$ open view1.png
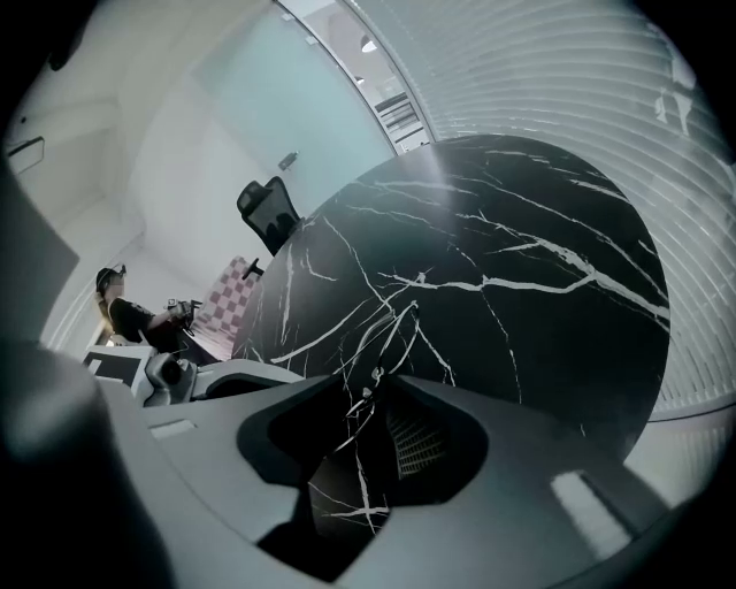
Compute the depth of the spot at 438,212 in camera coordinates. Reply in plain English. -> The camera is 8.9 in from the spot at 438,212.
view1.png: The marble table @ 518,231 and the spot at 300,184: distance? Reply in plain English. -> About 71.9 in.
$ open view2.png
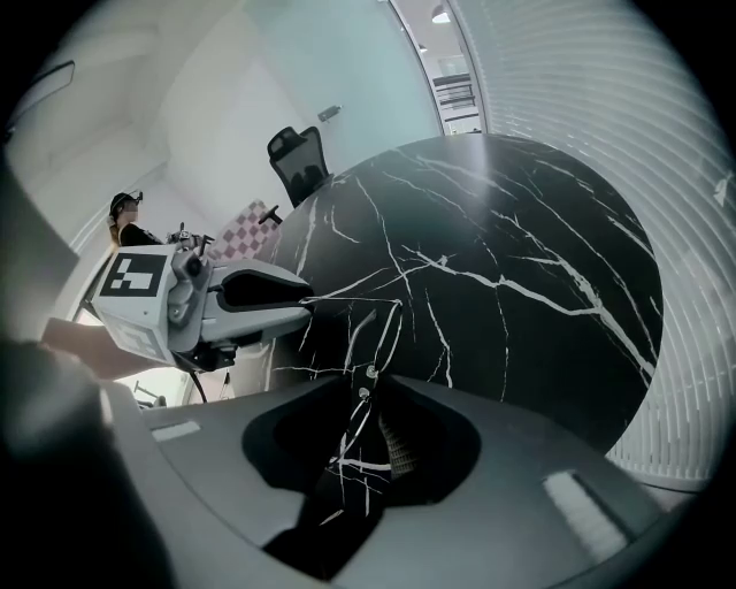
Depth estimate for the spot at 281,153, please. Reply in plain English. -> I'd say 45.7 in.
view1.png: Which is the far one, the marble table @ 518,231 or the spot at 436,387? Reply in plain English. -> The marble table @ 518,231, I'd say.
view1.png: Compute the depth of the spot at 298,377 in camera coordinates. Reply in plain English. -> About 5.3 in from the camera.
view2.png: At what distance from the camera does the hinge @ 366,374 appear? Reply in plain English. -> Estimated at 5.8 in.
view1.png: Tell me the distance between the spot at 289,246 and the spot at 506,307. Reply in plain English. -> Straight line: 23.5 in.
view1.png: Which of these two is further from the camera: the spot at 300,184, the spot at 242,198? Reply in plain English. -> The spot at 300,184, I'd say.
